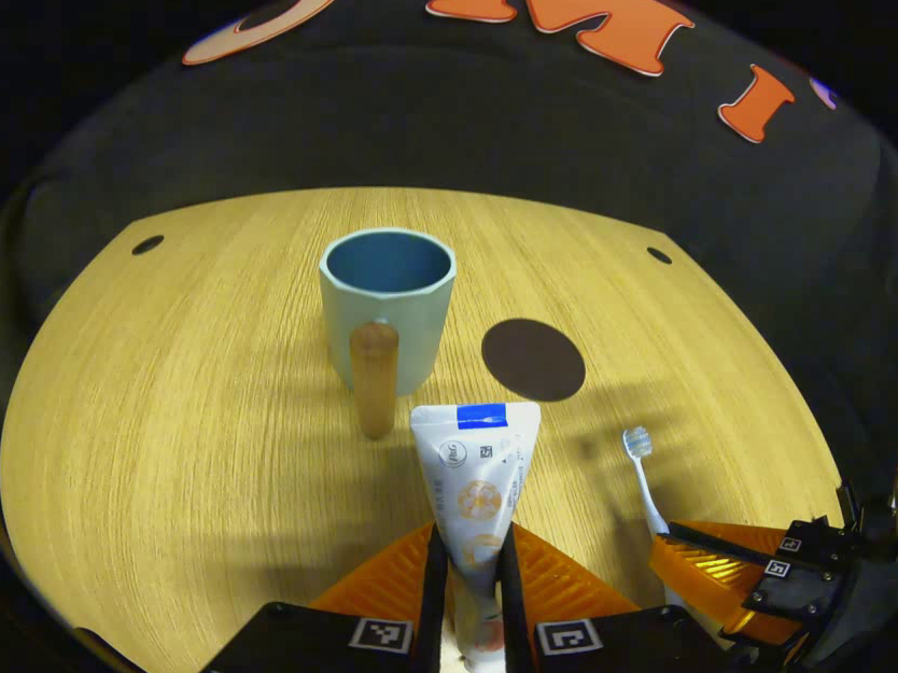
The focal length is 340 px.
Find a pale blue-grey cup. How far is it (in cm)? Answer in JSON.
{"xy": [391, 298], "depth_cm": 17.4}
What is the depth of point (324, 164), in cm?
40.2
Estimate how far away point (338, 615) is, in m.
0.068
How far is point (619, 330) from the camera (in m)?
0.382
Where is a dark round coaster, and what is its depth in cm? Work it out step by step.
Location: (534, 361)
Edge pixels: (485, 335), (582, 384)
Size in pixels = sqrt((582 - 485)^2 + (384 - 335)^2) = 109 px
Real size ≈ 10.3 cm
Depth = focal length * real size / size in pixels = 340 * 10.3 / 109 = 32.1 cm
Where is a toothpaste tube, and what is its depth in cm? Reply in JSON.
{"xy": [477, 438], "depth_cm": 12.1}
